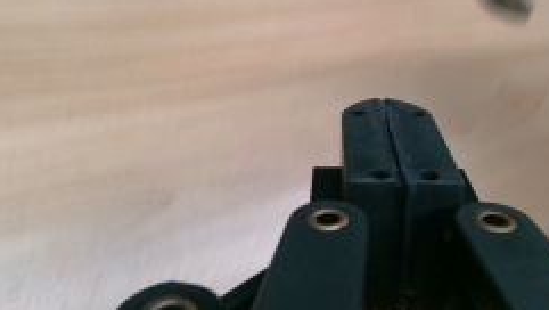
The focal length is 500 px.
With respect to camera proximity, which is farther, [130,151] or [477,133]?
[477,133]

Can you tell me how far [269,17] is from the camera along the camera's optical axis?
273 mm

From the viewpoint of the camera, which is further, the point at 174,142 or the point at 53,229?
the point at 174,142

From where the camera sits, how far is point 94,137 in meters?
0.209

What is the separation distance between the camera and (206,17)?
0.261 meters

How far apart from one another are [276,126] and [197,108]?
3.7cm

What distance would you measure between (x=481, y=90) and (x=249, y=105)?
14.4 cm

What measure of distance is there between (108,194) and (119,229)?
0.049 ft

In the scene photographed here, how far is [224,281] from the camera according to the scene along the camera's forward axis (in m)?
0.188

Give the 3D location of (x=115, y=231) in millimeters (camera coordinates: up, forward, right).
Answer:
(-27, 191, -57)

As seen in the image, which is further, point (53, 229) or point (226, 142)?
point (226, 142)

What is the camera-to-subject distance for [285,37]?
0.267 m

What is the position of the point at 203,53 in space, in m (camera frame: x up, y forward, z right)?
(0.050, 0.247, -0.034)

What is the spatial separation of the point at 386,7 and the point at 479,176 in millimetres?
125

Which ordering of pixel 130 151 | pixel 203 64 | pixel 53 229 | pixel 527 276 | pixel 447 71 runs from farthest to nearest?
pixel 447 71 > pixel 203 64 > pixel 130 151 > pixel 53 229 > pixel 527 276

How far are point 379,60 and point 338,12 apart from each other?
1.60 inches

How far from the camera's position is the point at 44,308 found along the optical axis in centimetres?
17.2

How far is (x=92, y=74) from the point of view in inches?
8.88

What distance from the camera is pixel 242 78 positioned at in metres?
0.244

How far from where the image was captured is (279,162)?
22.2 cm

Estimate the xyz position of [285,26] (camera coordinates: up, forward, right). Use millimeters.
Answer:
(72, 271, 7)

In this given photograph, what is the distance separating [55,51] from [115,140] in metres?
0.053

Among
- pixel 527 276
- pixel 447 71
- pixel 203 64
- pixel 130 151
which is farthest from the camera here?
pixel 447 71
